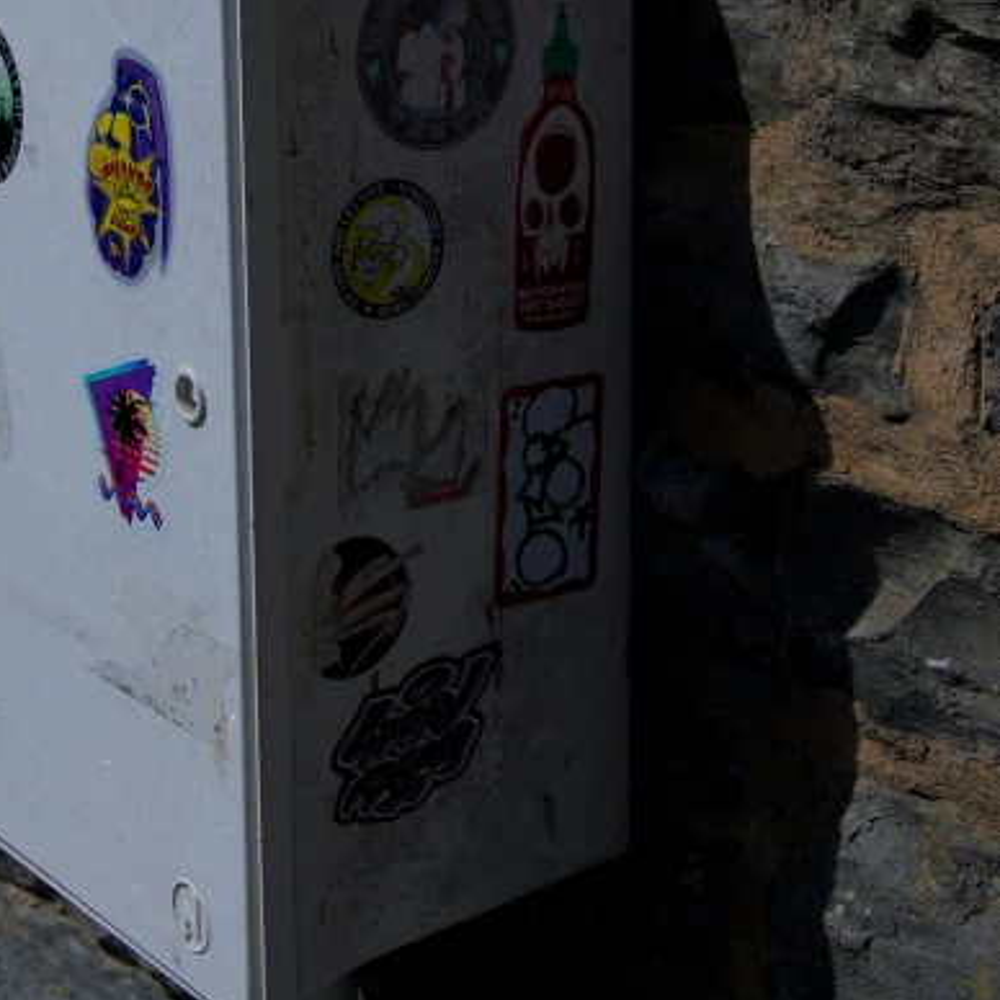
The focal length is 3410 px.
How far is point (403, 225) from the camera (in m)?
1.526
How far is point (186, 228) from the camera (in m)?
1.489
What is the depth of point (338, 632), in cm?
153.9
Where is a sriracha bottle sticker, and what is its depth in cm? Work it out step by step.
Location: (555, 197)
Edge pixels: (550, 328), (565, 3)
Size in the image = √((565 − 550)² + (328 − 3)²) = 325 px
True size ≈ 15.1 cm
Distance from the camera = focal length × true size / size in the image = 3410 × 15.1 / 325 = 158.4 cm
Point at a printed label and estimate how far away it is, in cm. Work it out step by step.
Location: (547, 488)
Edge pixels: (539, 596), (557, 380)
Size in the image = √((557 − 539)² + (596 − 380)²) = 217 px
True size ≈ 10.2 cm
Distance from the camera = focal length × true size / size in the image = 3410 × 10.2 / 217 = 160.3 cm
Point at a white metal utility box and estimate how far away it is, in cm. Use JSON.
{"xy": [243, 302], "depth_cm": 147.5}
